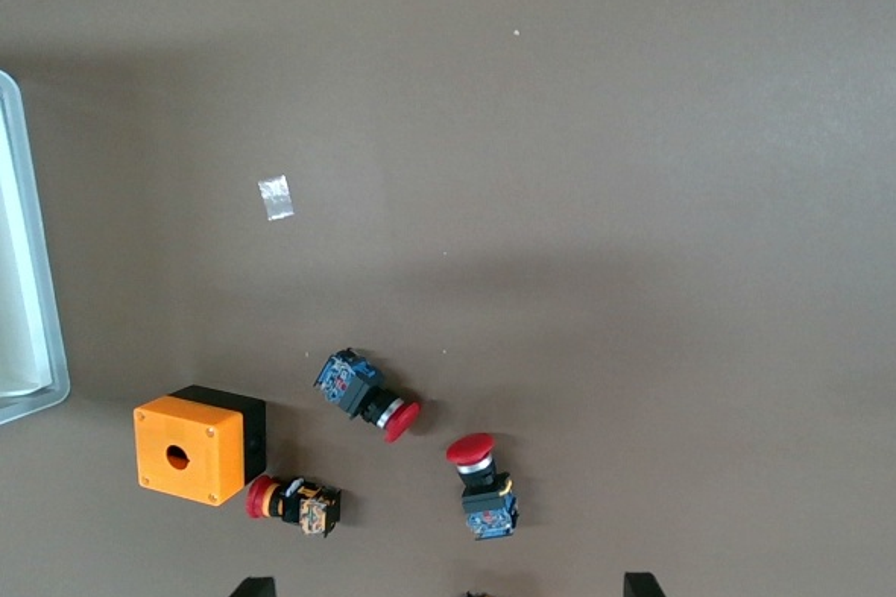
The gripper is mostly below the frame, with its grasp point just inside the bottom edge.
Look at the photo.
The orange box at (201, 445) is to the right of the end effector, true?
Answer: Nope.
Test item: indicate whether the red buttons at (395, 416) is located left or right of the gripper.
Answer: Left for the red buttons at (395, 416).
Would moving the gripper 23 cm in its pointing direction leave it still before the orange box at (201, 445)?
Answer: Yep.
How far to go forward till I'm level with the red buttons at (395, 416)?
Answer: Estimated 28.8 cm.
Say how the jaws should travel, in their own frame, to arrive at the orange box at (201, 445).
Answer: It's 21.9 cm to the left, 2.8 cm down and 29.6 cm forward in the gripper's frame.
